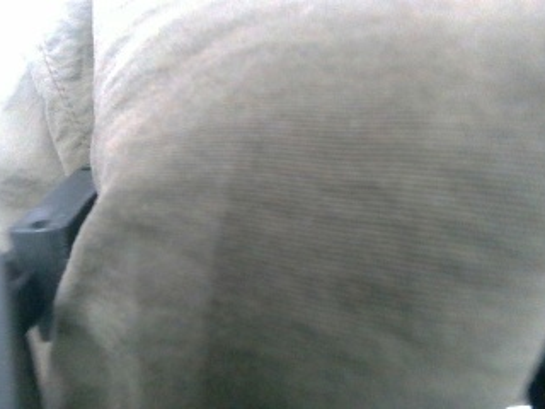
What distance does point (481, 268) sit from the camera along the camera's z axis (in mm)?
55

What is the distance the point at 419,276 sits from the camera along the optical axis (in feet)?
0.183

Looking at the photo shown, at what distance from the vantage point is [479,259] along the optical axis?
0.181 feet

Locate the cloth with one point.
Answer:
[326, 171]

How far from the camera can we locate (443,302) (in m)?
0.056
